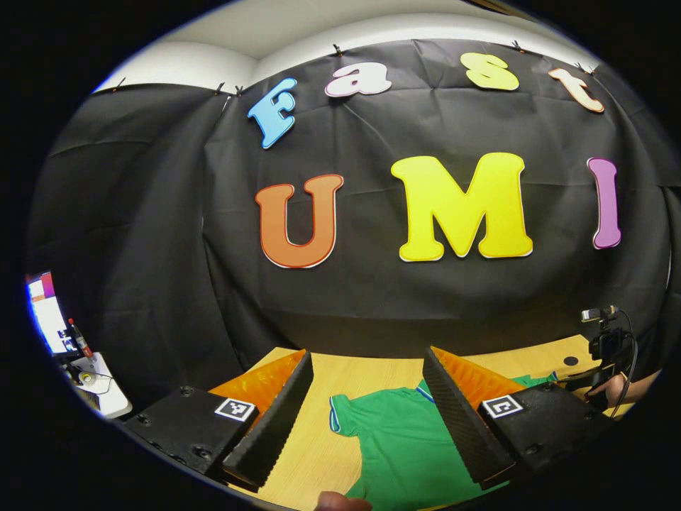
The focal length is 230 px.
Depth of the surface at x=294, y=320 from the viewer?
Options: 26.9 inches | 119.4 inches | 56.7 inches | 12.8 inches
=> 26.9 inches
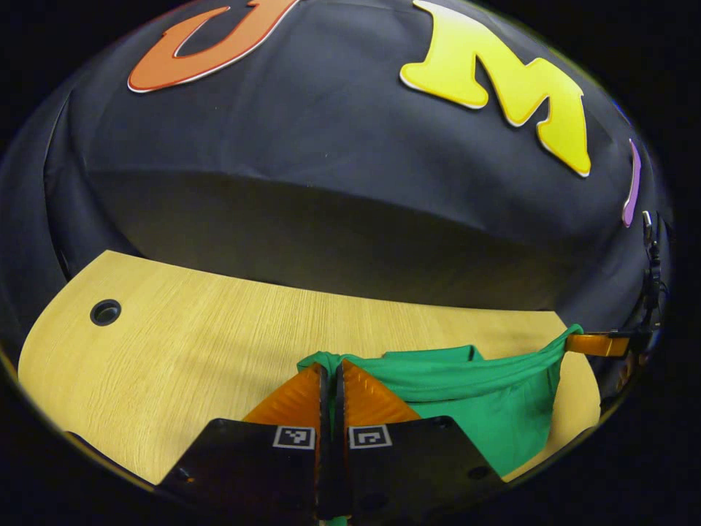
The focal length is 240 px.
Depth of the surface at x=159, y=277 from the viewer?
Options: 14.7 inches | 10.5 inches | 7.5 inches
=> 10.5 inches
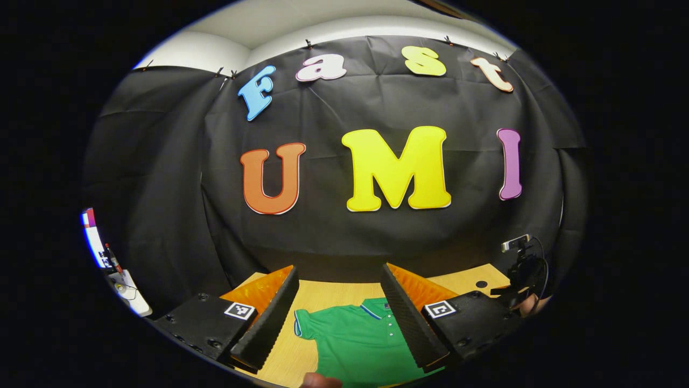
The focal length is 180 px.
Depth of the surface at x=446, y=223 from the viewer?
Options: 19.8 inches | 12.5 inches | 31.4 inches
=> 19.8 inches
